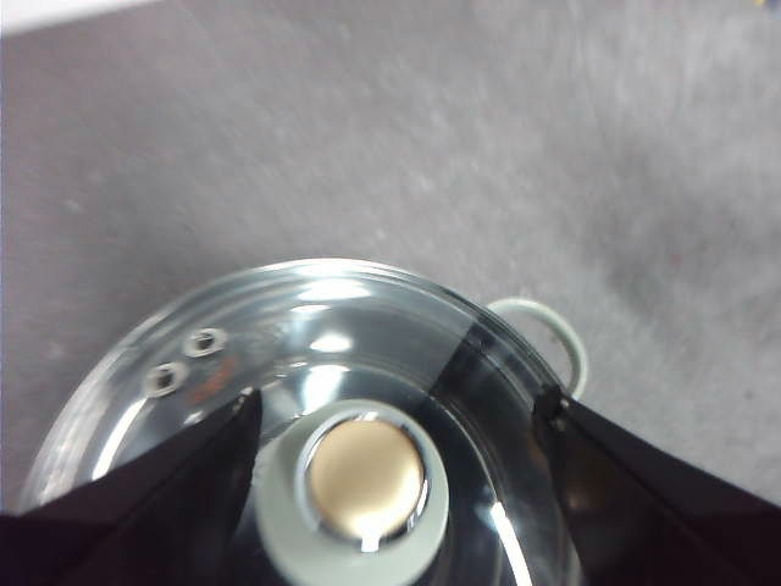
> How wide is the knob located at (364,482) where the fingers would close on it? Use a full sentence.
The knob located at (364,482) has a width of 3.9 centimetres.
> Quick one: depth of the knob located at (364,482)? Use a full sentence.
In camera coordinates, the knob located at (364,482) has a depth of 18.6 centimetres.
